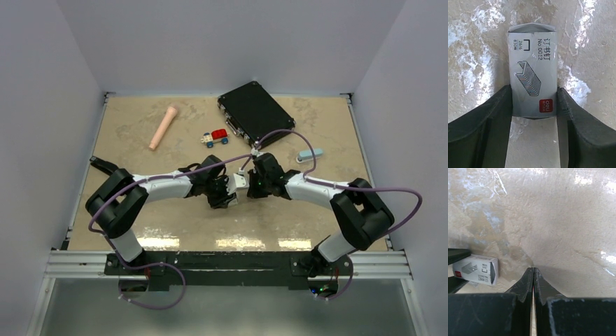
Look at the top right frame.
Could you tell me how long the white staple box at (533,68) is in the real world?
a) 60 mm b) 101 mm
a
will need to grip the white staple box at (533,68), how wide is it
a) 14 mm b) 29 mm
b
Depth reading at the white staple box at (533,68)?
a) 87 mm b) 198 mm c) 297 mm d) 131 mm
d
